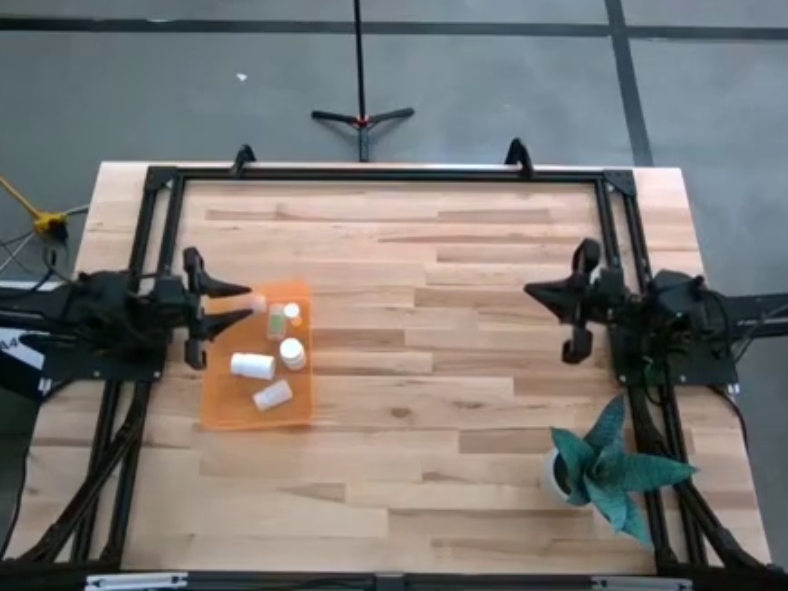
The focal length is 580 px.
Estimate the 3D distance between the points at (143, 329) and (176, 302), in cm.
10.0
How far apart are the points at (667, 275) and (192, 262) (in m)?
0.67
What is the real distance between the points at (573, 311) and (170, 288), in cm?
56.8
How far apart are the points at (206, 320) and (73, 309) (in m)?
0.19
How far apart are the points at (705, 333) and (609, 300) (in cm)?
17.1
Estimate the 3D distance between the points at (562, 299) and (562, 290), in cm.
1.9
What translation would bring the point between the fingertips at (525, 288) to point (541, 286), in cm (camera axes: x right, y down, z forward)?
2.2, -0.3, -0.8
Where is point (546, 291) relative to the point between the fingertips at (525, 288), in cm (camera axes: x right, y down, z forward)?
2.9, 0.5, -1.3
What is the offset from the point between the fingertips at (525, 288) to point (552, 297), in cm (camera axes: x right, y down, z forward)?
3.5, 1.3, -1.8
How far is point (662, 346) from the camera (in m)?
0.90
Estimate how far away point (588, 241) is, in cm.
87.2
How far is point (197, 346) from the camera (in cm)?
81.5
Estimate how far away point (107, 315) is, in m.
0.78
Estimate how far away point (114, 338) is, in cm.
90.0
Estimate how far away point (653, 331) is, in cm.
83.9
